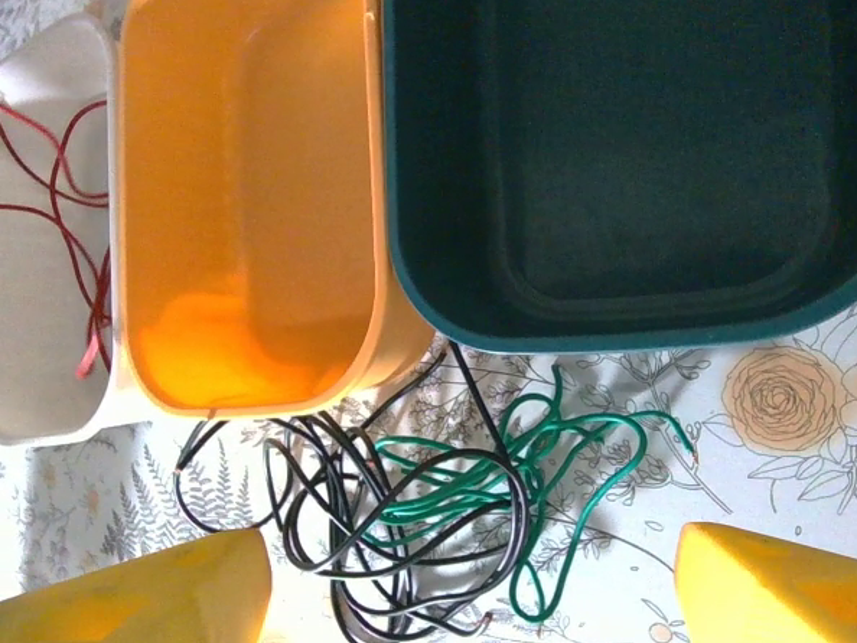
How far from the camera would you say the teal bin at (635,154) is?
23.0cm
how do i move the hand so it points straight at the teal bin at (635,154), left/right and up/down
right 7.0cm, then up 4.3cm
